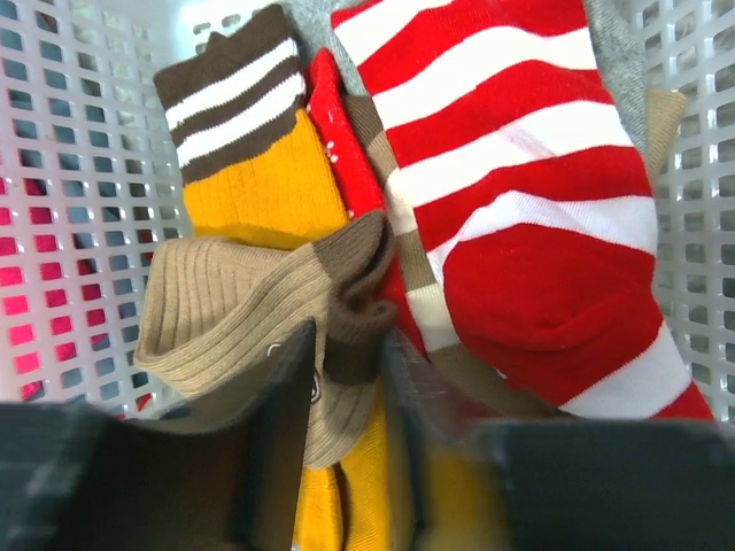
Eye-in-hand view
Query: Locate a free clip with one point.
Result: I can't see the free clip here.
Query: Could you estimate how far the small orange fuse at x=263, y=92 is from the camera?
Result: I don't see a small orange fuse.
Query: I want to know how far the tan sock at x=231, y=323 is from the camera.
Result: It's roughly 0.158 meters from the lens.
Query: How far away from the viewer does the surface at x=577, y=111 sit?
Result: Approximately 0.124 meters.
